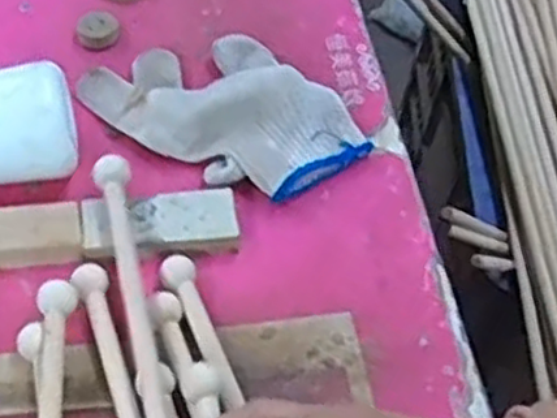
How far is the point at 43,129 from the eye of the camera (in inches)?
18.04

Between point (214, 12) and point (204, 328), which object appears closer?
point (204, 328)

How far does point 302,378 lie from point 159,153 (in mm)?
152

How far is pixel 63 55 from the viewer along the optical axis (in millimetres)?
553

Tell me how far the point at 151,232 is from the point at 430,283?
0.148m

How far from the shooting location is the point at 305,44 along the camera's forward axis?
0.566m

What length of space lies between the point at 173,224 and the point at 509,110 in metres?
0.462

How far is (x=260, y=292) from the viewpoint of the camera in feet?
1.543

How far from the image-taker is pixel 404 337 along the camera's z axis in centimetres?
45.7

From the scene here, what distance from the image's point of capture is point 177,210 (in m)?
0.471

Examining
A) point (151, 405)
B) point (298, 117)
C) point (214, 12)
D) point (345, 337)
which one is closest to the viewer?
point (151, 405)

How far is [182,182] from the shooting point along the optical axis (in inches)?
19.56

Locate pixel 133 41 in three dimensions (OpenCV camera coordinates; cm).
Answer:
(-9.3, -10.7, 56.7)

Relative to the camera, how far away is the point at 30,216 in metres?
0.459

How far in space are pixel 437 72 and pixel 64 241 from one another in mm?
684

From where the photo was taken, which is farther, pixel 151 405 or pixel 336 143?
pixel 336 143

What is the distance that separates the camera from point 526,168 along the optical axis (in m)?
0.799

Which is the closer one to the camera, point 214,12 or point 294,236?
point 294,236

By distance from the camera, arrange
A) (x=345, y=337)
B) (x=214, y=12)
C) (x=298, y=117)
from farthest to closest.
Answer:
(x=214, y=12) → (x=298, y=117) → (x=345, y=337)

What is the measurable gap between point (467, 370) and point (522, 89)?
460 mm

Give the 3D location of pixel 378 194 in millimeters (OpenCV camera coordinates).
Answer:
(56, -8, 508)

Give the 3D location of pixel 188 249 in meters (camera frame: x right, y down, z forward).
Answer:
(-0.048, 0.021, 0.468)

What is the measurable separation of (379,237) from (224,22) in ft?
0.599
